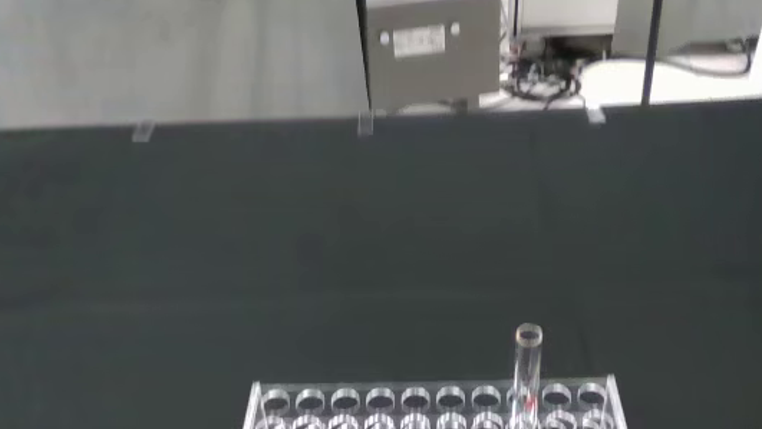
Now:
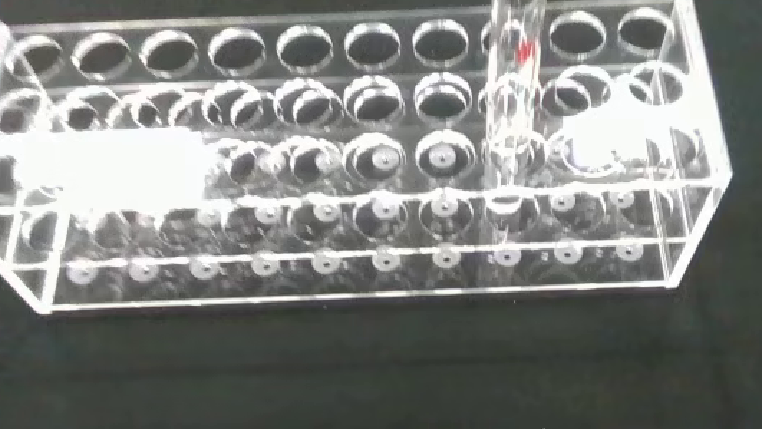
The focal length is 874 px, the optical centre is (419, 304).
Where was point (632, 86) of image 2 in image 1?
[587, 425]
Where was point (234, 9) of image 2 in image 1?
[359, 380]
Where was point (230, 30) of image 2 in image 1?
[376, 389]
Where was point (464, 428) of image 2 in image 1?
out of view
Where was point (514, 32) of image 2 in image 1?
[524, 395]
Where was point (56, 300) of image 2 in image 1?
out of view
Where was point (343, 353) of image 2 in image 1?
out of view
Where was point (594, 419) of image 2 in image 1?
out of view
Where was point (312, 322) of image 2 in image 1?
out of view
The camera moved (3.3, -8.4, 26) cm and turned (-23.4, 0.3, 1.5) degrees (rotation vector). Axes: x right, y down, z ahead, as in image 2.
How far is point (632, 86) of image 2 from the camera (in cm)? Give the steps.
Match in image 1: (587, 425)
Lens distortion: small
With the camera's turn undone = (587, 425) rotated by (23.4, -0.3, -1.5) degrees = (585, 57)
Parallax in x = 585 − 632 = -47 px
Pixels from centre = 585 − 419 = 166 px
Depth = (focal length × move right − pixels from centre × move ahead) ÷ parallax = (874 × 3.3 − 166 × 26) ÷ (-47) = (2884.2 − 4316) ÷ (-47) = -1431.8 ÷ (-47) = 30.5 cm
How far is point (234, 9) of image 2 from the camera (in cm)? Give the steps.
Match in image 1: (359, 380)
Lens distortion: small
With the camera's turn undone = (359, 380) rotated by (23.4, -0.3, -1.5) degrees = (348, 14)
Parallax in x = 348 − 234 = 114 px
Pixels from centre = 348 − 419 = -71 px
Depth = (focal length × move right − pixels from centre × move ahead) ÷ parallax = (874 × 3.3 − (-71) × 26) ÷ 114 = (2884.2 − (-1846)) ÷ 114 = 4730.2 ÷ 114 = 41.5 cm
